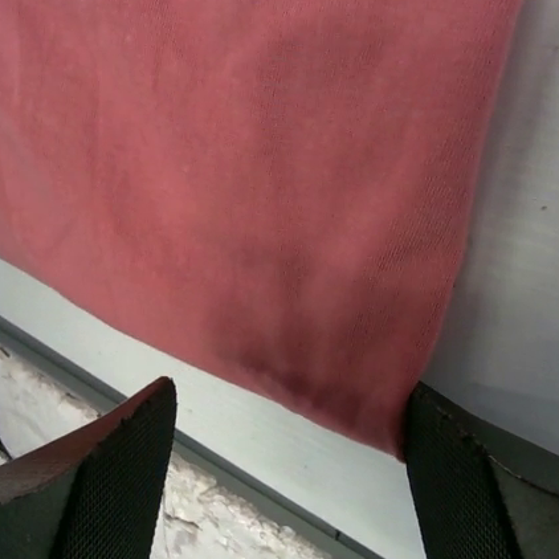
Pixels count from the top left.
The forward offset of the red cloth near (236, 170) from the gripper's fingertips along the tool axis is 3 centimeters.
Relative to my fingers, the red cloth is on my left.
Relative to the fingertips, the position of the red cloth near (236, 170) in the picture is higher.
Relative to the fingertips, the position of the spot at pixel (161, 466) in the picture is lower.
